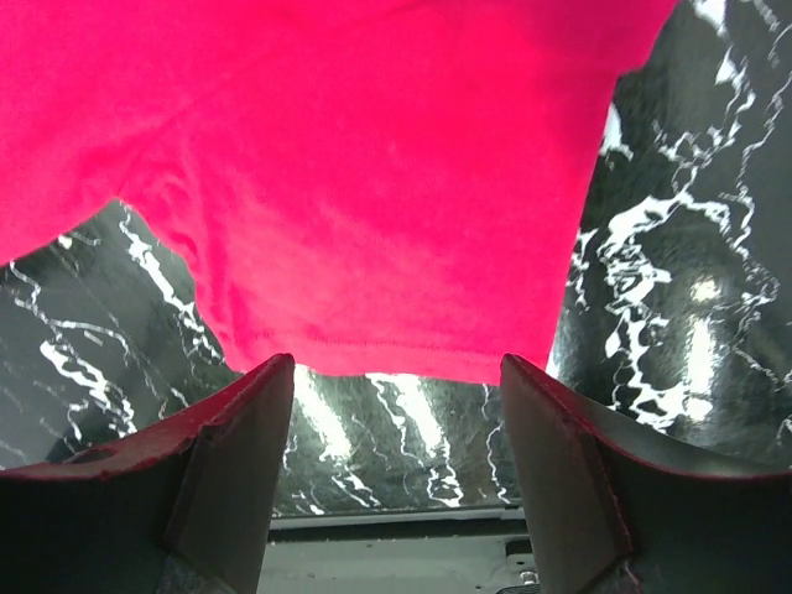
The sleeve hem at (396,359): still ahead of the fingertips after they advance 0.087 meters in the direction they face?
no
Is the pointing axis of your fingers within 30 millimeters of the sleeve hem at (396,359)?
no
